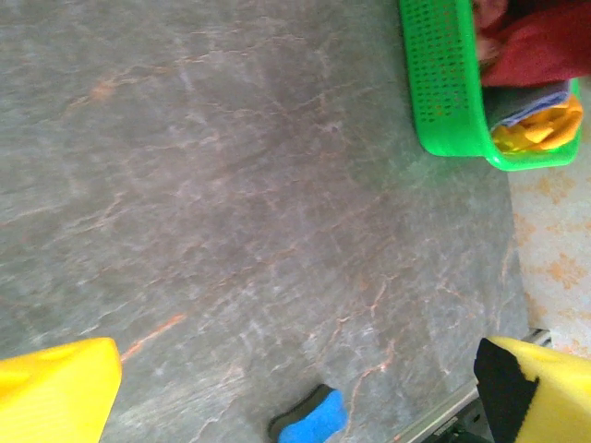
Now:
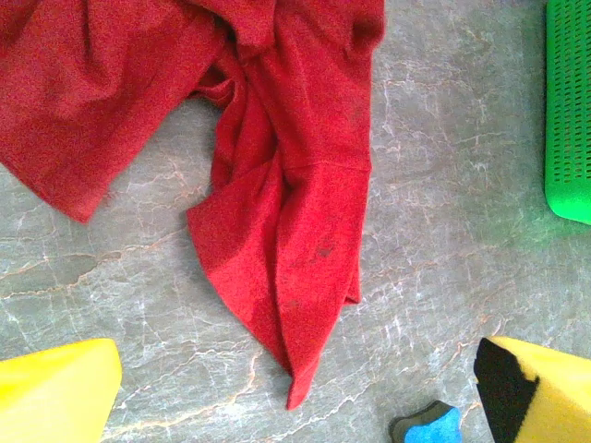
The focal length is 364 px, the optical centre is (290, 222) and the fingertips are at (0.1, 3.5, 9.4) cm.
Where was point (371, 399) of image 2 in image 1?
[239, 411]
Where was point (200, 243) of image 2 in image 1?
out of view
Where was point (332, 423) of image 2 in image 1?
out of view
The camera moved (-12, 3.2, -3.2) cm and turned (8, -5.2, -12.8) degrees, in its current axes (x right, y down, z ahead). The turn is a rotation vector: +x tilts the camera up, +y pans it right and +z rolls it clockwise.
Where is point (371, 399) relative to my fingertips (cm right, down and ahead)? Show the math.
Same point in image 1: (239, 411)
Lens distortion: small
Without the rotation = (239, 411) rotated by (-8, 5.2, 12.8) degrees = (220, 463)
Shift in x = 220 - 371 = -151 px
Pixels from centre = 220 - 290 = -70 px
Depth = (focal length · move right - pixels from centre · move ahead) / shift = (364 · (-12) - (-70) · (-3.2)) / (-151) = (-4368 - 224) / (-151) = -4592 / (-151) = 30.4 cm
Right of the camera = (x - centre x) · depth / focal length = (371 - 290) · 30.4 / 364 = 6.8 cm
Down from the camera = (y - centre y) · depth / focal length = (399 - 222) · 30.4 / 364 = 14.8 cm
Offset = (right, down, depth) - fingertips = (6.8, 14.8, 30.4) - (0.1, 3.5, 9.4) = (6.7, 11.3, 21.0) cm
Is that point where the fingertips would close? no
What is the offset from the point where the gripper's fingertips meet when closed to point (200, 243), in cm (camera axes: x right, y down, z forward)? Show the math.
Same point in image 1: out of view, so can't triangulate
Depth by eye ≈ 22.3 cm
Right of the camera = (x - centre x) · depth / focal length = (200 - 290) · 22.3 / 364 = -5.5 cm
Down from the camera = (y - centre y) · depth / focal length = (243 - 222) · 22.3 / 364 = 1.3 cm
Offset = (right, down, depth) - fingertips = (-5.5, 1.3, 22.3) - (0.1, 3.5, 9.4) = (-5.6, -2.2, 12.9) cm
Is that point where the fingertips would close? no
